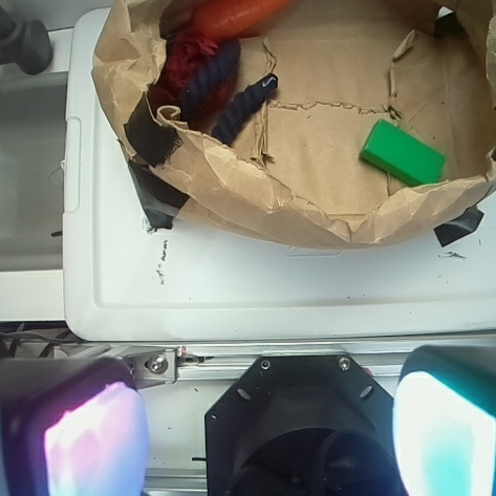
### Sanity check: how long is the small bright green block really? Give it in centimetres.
Probably 6.3 centimeters.

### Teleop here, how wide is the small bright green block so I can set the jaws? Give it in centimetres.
3.2 centimeters

